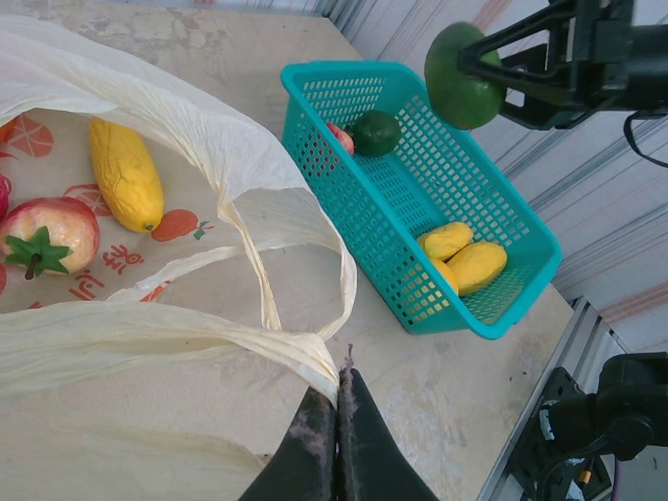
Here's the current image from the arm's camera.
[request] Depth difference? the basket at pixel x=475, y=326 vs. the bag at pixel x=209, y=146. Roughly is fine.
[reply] 7 cm
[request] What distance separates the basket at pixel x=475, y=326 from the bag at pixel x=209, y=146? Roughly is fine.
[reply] 27 cm
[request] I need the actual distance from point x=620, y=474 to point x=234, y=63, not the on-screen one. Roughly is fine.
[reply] 73 cm
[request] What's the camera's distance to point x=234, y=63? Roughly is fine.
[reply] 56 cm
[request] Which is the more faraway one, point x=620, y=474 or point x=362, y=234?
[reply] Point x=620, y=474
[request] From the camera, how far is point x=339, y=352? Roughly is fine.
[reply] 41 cm
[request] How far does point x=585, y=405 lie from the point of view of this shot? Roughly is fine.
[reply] 43 cm
